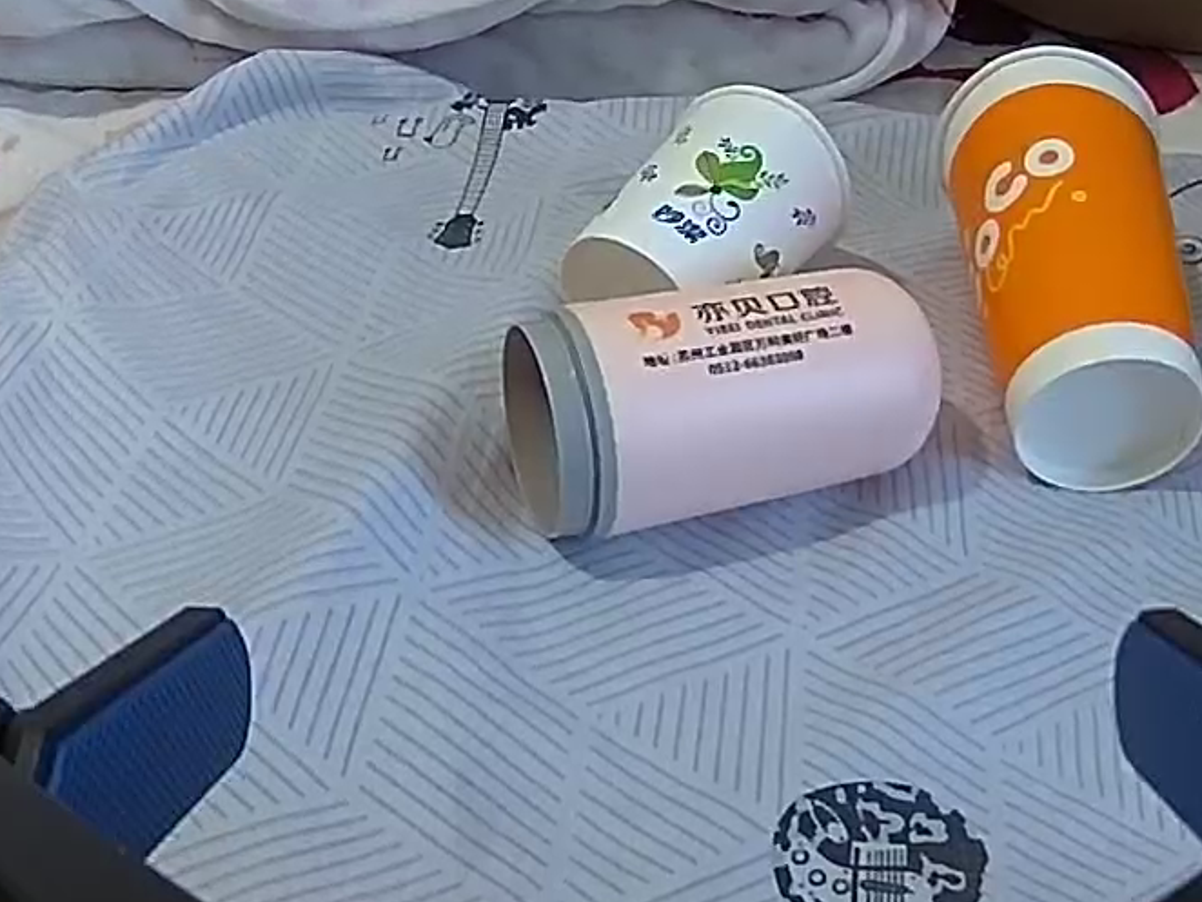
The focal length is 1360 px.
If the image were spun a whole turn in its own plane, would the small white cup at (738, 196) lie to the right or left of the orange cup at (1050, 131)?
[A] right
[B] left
B
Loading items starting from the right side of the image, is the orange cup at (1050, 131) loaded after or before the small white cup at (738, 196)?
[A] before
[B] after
A
